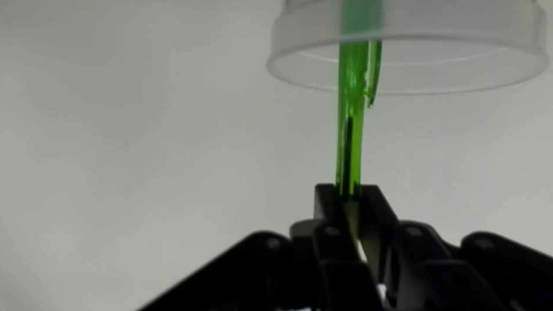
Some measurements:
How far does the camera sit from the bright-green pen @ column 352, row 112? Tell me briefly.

0.164 meters or so.

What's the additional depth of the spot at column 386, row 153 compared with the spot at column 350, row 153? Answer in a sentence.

The spot at column 386, row 153 is farther by 0.262 meters.

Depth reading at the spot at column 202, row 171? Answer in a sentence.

It's roughly 0.446 meters from the lens.

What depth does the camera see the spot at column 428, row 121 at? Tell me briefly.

Roughly 0.425 meters.

